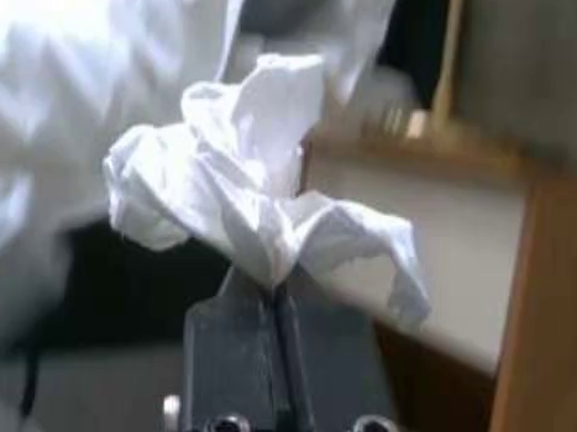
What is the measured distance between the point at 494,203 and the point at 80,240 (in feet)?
1.706

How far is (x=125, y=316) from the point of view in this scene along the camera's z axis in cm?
85.6

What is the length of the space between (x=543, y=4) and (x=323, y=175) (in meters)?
0.381

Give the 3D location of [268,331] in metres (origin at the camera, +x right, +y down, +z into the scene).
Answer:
(-0.004, 0.017, 0.121)

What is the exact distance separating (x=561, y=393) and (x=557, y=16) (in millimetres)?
462

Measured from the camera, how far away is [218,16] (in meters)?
0.751

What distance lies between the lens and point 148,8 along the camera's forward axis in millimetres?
735

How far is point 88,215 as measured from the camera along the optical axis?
74.7cm

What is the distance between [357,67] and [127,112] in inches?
16.44

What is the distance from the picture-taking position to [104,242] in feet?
2.680

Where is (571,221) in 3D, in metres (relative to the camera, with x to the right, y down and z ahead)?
(0.290, 0.006, 0.661)

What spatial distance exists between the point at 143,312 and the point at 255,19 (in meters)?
0.366

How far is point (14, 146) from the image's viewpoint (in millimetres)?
675

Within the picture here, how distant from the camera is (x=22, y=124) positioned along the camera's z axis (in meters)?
0.674

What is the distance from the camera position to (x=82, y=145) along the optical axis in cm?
71.1

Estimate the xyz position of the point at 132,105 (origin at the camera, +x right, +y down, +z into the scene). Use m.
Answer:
(-0.192, -0.102, 0.727)

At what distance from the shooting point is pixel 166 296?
889 mm
